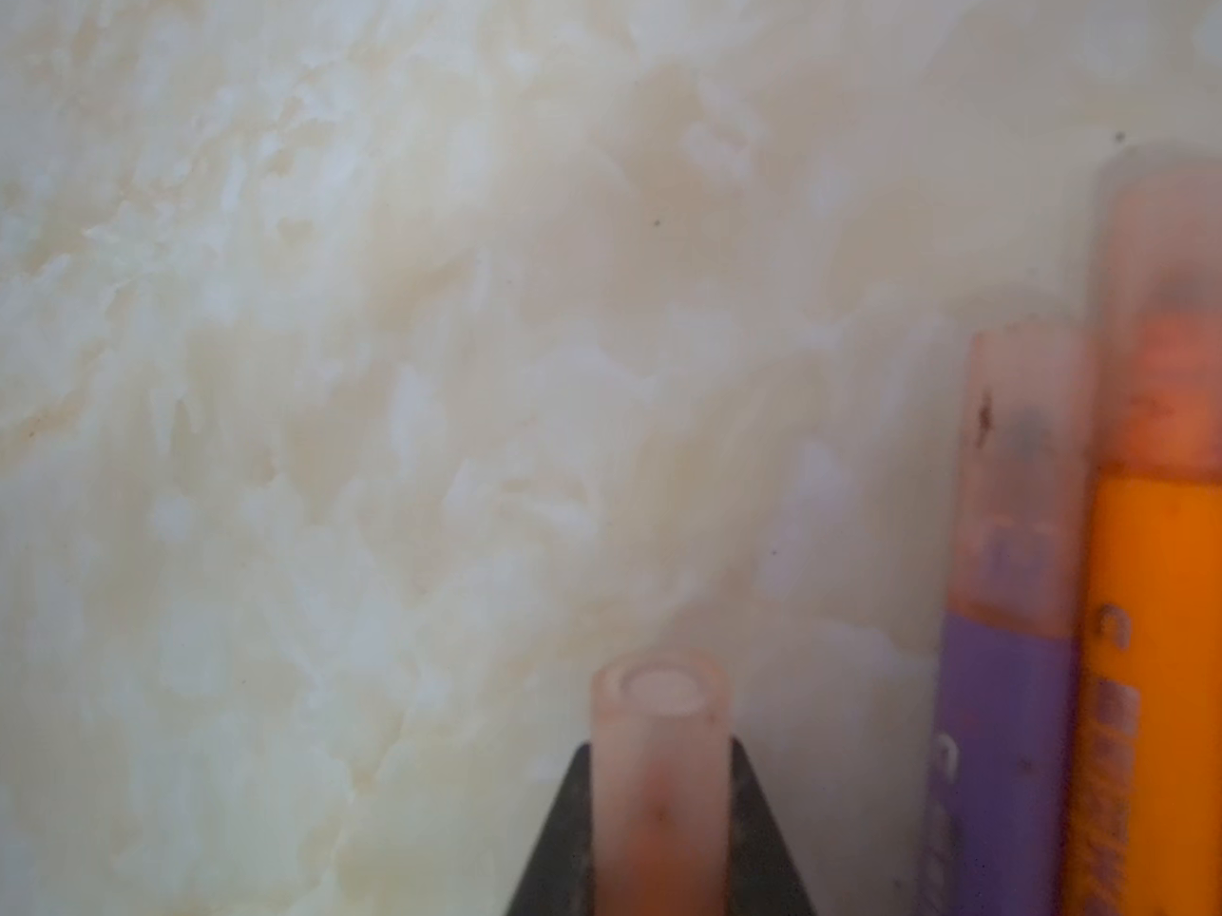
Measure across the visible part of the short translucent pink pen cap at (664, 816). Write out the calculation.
Actual size ~ 1.6 cm
Opposite edges: (592, 816), (729, 816)
Size in the image = 729 - 592 = 137 px
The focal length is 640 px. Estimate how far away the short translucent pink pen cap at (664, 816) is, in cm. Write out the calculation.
Depth = focal length * actual size / size in the image = 640 * 1.6 / 137 = 7.5 cm
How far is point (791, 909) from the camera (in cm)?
6.4
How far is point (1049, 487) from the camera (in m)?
0.08
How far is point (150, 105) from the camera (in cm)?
18.2
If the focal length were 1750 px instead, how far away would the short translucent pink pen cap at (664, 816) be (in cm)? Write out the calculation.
Depth = focal length * actual size / size in the image = 1750 * 1.6 / 137 = 20.4 cm
